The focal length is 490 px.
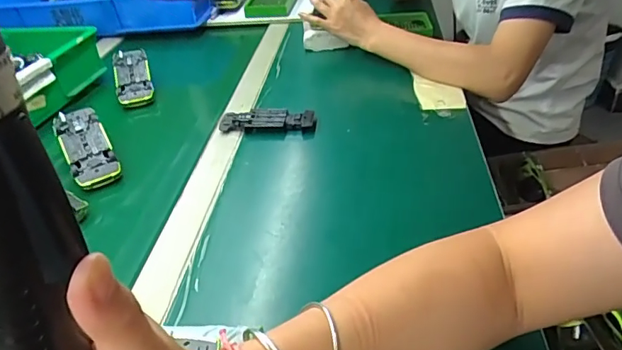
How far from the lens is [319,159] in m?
0.598

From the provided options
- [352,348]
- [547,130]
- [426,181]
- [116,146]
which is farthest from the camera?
[547,130]

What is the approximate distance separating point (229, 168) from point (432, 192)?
0.237 m

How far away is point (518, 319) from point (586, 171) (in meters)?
0.690

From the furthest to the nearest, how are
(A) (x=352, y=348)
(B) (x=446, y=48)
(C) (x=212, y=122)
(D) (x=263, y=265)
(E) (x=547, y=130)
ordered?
(C) (x=212, y=122)
(E) (x=547, y=130)
(B) (x=446, y=48)
(D) (x=263, y=265)
(A) (x=352, y=348)

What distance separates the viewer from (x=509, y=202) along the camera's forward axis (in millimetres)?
799

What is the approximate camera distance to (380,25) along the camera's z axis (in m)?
0.769

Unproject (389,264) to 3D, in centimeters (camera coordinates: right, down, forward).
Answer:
(5.0, 5.7, 31.6)

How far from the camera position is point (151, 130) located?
77.6cm

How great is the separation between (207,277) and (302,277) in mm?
87

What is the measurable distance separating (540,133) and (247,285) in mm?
679

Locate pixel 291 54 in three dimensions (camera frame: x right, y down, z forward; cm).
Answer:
(-3.5, -21.4, 87.9)

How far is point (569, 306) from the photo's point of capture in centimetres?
30.0

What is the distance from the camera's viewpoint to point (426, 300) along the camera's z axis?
0.942 feet

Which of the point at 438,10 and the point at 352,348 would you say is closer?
the point at 352,348

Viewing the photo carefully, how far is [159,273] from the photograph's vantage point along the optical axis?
59.0 cm

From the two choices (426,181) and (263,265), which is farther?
(426,181)

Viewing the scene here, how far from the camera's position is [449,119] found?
0.642m

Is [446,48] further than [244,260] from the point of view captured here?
Yes

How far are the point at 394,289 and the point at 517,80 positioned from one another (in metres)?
0.484

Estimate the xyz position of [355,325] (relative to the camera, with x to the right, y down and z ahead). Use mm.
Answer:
(25, 82, 269)

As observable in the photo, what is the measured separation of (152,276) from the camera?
1.932 ft

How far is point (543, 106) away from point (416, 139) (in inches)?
15.67
